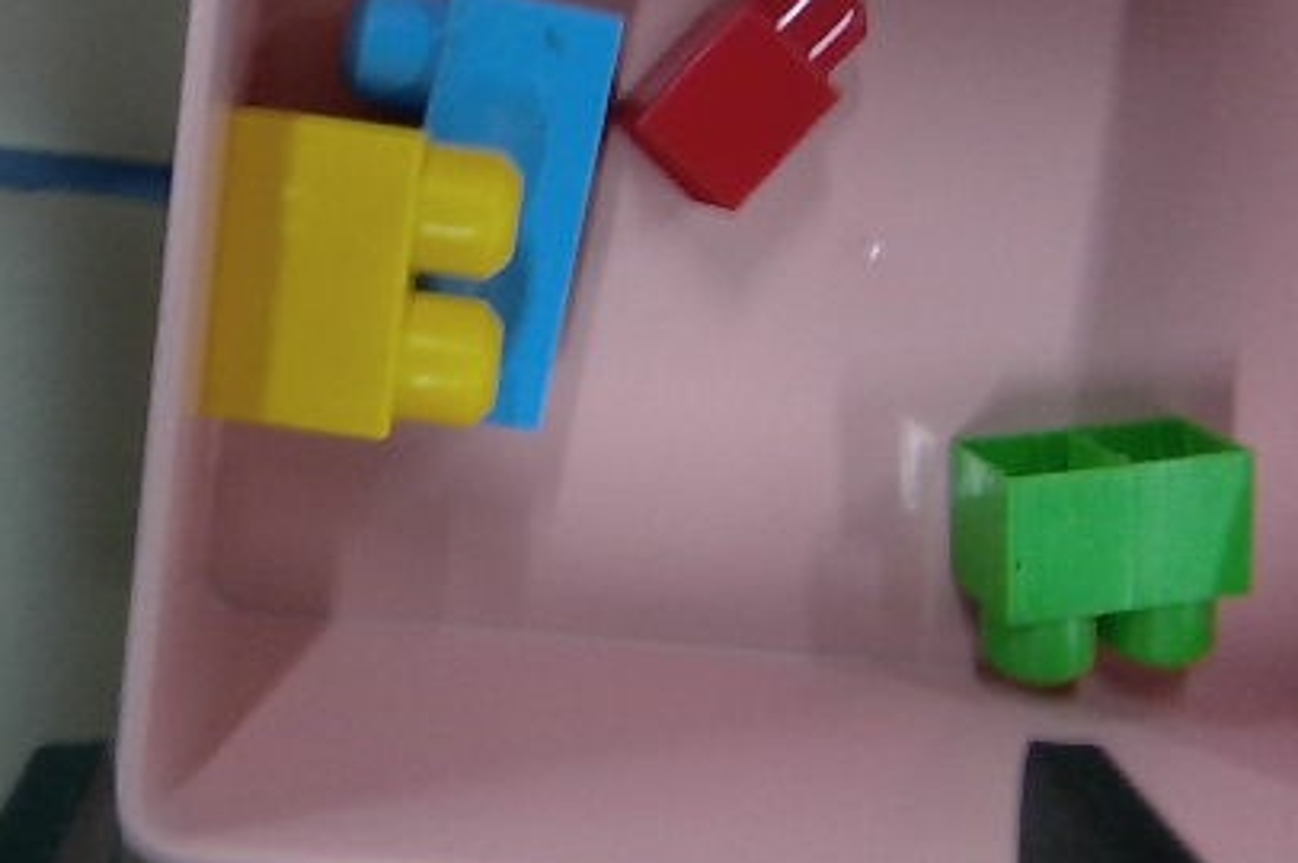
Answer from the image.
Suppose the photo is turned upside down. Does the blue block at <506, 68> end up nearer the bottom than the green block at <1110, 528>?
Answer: yes
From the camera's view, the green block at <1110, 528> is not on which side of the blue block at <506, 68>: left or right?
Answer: left
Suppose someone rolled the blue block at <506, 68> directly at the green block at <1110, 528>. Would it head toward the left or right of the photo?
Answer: right
